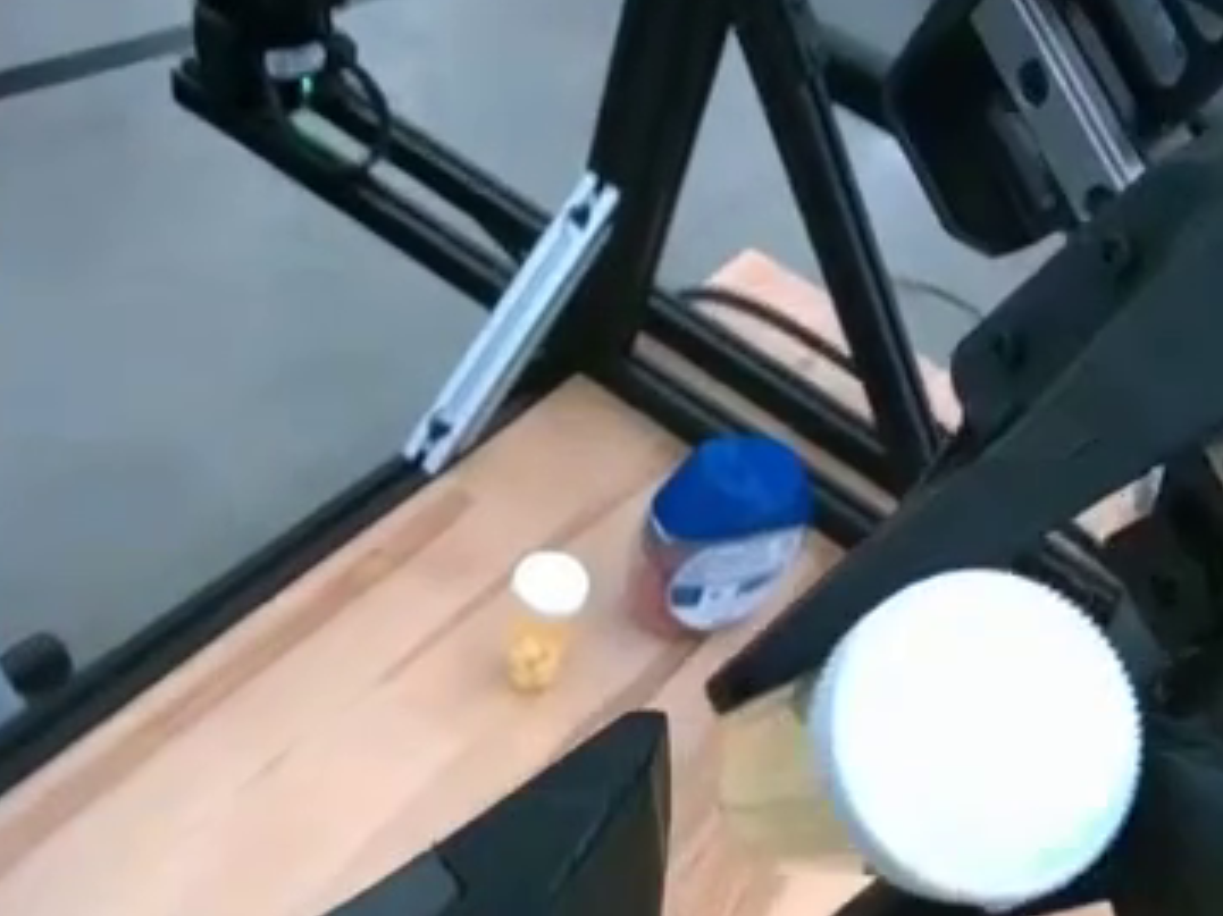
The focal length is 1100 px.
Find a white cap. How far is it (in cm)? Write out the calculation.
Pixel: (972, 733)
Edge pixels: (889, 601), (1074, 879)
Size in pixels = √((1074 − 889)² + (879 − 601)²) = 334 px
Real size ≈ 2.6 cm
Distance = focal length × real size / size in pixels = 1100 × 2.6 / 334 = 8.6 cm
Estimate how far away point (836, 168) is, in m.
0.452
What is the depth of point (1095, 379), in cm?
12.2
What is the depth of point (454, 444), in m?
0.509
